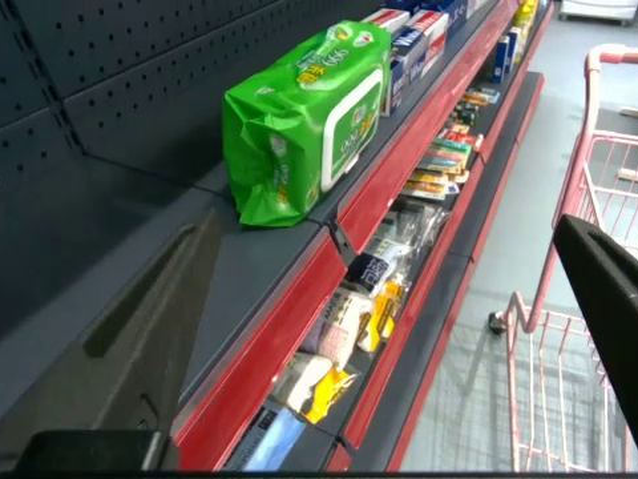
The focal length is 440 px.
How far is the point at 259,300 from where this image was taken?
309 millimetres

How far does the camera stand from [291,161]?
1.049 ft

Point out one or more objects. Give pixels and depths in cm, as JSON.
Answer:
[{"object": "shelf", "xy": [281, 246], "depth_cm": 34.5}]

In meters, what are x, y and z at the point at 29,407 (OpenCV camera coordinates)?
(-0.046, 0.027, 0.074)

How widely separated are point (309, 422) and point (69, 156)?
47.8cm

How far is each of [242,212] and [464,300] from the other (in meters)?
1.220

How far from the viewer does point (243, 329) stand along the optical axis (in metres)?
0.291

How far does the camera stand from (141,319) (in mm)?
92

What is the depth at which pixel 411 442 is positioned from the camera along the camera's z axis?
1.120 metres

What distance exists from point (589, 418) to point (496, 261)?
583 mm

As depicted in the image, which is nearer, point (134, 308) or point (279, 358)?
point (134, 308)

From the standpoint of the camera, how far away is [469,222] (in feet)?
4.990

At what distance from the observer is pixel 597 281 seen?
10.3 cm

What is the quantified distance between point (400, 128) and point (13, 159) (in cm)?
38.7

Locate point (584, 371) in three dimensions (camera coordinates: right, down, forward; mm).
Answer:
(794, 397, 1247)

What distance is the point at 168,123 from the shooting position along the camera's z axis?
0.542m

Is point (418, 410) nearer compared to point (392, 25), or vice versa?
point (392, 25)

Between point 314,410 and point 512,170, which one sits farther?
point 512,170
